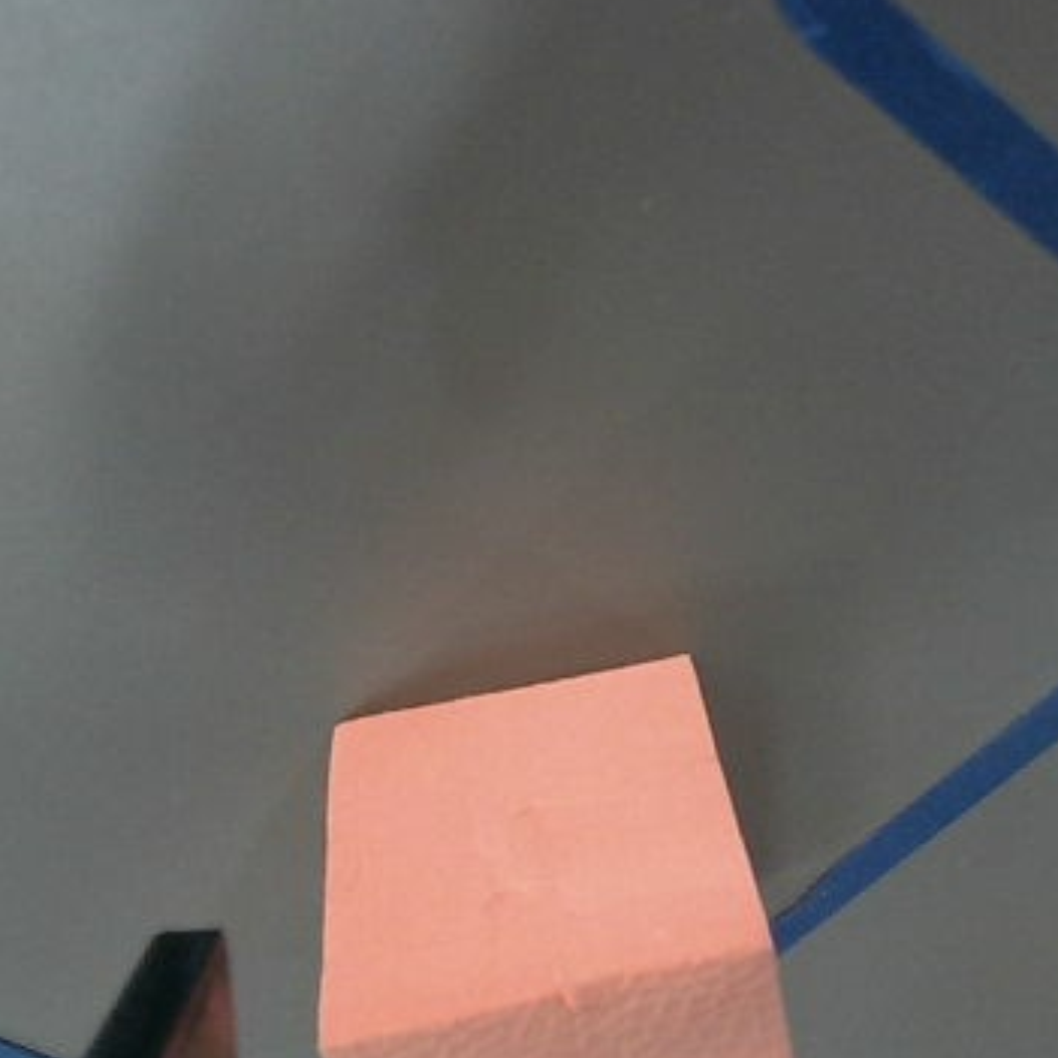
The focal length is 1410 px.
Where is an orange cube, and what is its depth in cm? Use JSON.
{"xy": [550, 993], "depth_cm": 18.2}
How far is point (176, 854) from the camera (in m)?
0.252
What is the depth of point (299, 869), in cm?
25.6
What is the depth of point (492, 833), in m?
0.207
